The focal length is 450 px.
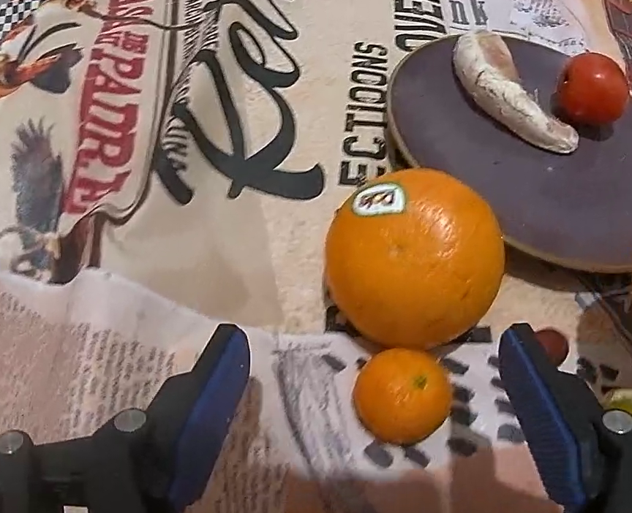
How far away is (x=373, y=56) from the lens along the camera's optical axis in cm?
27.7

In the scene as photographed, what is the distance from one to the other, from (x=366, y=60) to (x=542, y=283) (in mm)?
181

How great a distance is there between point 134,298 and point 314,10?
0.26 metres

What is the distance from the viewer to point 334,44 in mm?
285

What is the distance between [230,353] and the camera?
0.11 m

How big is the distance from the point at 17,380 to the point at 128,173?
0.12 m

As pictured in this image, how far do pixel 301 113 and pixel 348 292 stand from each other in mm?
128

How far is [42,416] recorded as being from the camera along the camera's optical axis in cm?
13.9

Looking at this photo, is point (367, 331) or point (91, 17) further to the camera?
point (91, 17)

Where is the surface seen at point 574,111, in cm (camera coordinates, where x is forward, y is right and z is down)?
(23.3, 15.8, -8.8)

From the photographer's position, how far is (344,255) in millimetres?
154

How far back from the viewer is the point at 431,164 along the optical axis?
20.6 cm

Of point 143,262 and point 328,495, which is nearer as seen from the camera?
point 328,495

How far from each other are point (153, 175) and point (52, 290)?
3.00 inches

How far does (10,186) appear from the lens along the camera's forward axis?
0.20 meters

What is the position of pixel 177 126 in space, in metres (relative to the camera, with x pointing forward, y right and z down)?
(0.210, -0.070, -0.063)

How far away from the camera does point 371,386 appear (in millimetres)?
143

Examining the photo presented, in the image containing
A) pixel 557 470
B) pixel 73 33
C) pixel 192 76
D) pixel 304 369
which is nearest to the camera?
pixel 557 470

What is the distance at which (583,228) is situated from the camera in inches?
7.83

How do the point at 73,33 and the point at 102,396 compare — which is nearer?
the point at 102,396

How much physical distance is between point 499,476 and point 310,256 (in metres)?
0.12

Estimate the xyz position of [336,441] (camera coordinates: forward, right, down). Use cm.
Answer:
(15.1, 0.6, 6.6)

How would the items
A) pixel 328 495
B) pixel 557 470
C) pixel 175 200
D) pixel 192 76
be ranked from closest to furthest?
pixel 557 470
pixel 328 495
pixel 175 200
pixel 192 76
